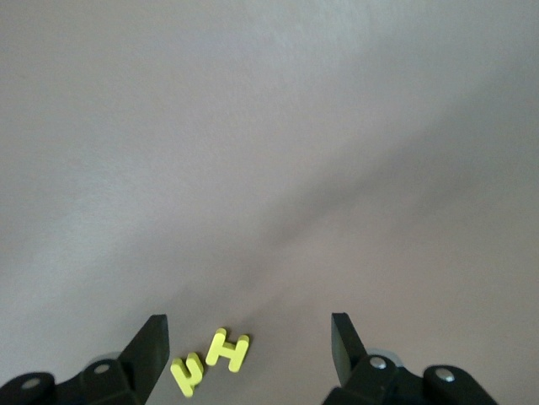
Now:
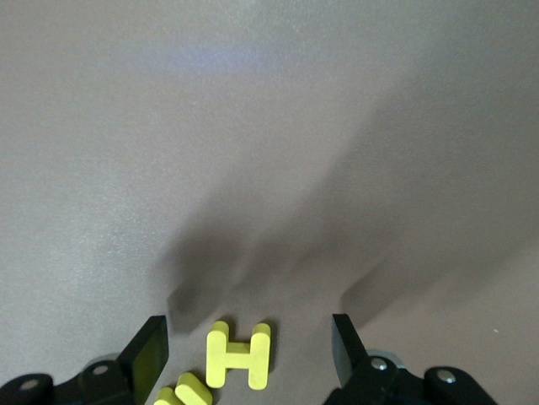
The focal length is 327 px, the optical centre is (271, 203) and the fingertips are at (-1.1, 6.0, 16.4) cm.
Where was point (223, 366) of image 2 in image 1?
[218, 353]
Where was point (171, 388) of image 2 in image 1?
[181, 359]
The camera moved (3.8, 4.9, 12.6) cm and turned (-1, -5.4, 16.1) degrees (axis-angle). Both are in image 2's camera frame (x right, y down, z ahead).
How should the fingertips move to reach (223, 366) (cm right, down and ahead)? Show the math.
Match in image 1: (218, 353)
Lens distortion: small
Corrected for the turn = (218, 353) rotated by (1, 5.4, -16.1) degrees = (291, 350)
Disparity in x = 291 - 223 = 68 px
Pixels from centre = 291 - 271 = 20 px
Depth = (focal length · move right - pixels from centre · move ahead) / disparity = (327 · 3.8 - 20 · 12.6) / 68 = (1242.6 - 252) / 68 = 990.6 / 68 = 14.6 cm
Right of the camera = (x - centre x) · depth / focal length = (223 - 271) · 14.6 / 327 = -2.1 cm
Down from the camera = (y - centre y) · depth / focal length = (366 - 203) · 14.6 / 327 = 7.3 cm
Offset = (right, down, depth) - fingertips = (-2.1, 7.3, 14.6) - (-1.1, 6.0, 16.4) = (-1.0, 1.3, -1.8) cm
Between the fingers? maybe
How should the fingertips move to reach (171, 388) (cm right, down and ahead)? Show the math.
Match in image 1: (181, 359)
Lens distortion: small
Corrected for the turn = (181, 359) rotated by (1, 5.4, -16.1) degrees = (258, 364)
Disparity in x = 258 - 171 = 87 px
Pixels from centre = 258 - 271 = -13 px
Depth = (focal length · move right - pixels from centre · move ahead) / disparity = (327 · 3.8 - (-13) · 12.6) / 87 = (1242.6 - (-163.8)) / 87 = 1406.4 / 87 = 16.2 cm
Right of the camera = (x - centre x) · depth / focal length = (171 - 271) · 16.2 / 327 = -5.0 cm
Down from the camera = (y - centre y) · depth / focal length = (388 - 203) · 16.2 / 327 = 9.2 cm
Offset = (right, down, depth) - fingertips = (-5.0, 9.2, 16.2) - (-1.1, 6.0, 16.4) = (-3.9, 3.2, -0.2) cm
Between the fingers? no
